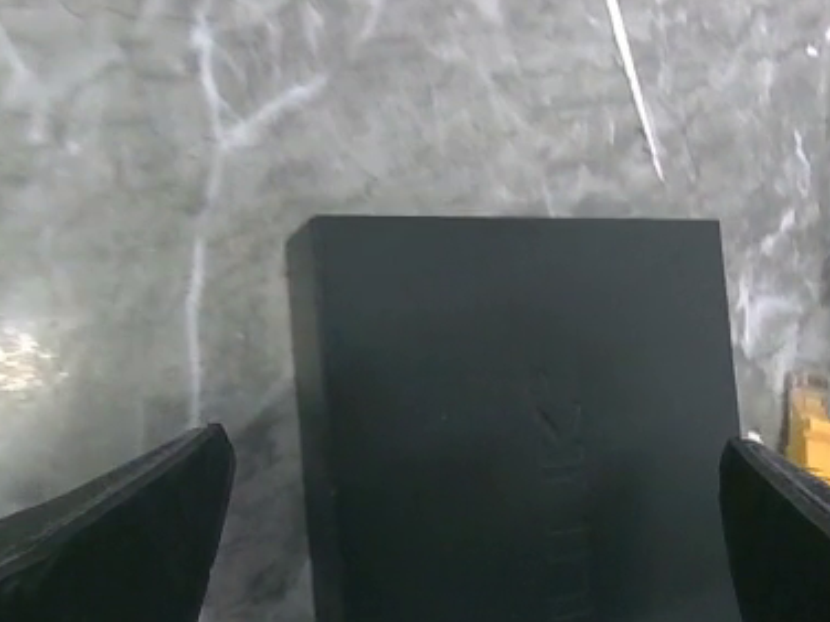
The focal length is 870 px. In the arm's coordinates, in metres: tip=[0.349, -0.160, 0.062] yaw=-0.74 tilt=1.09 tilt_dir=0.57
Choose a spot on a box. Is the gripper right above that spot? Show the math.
Box: pixel (522, 548)
Spot straight below the gripper: (425, 459)
Offset right in the image: about 0.023 m
Offset up in the image: about -0.017 m
Image right, in the arm's axes = (cos(yaw), sin(yaw)) = (cos(-0.74), sin(-0.74)) = (0.738, -0.674)
Image up, in the arm's axes = (-sin(yaw), cos(yaw)) = (0.674, 0.738)
Move = offset right * image right + offset up * image up = 0.023 * (0.738, -0.674) + (-0.017) * (0.674, 0.738) = (0.006, -0.028) m
New position = tip + move = (0.349, -0.160) + (0.006, -0.028) = (0.355, -0.188) m
Length of the move = sqrt(0.006^2 + (-0.028)^2) = 0.029 m
Lined up (within 0.02 m)? 0.029 >= 0.02, so no
